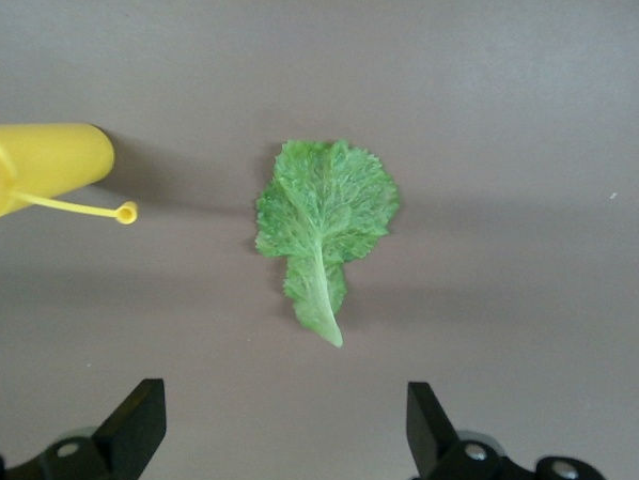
**Quick sanity check: the leaf more than 60 centimeters out from the camera? True or false?**
false

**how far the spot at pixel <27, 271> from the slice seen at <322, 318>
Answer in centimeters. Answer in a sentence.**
There isn't a slice in this view.

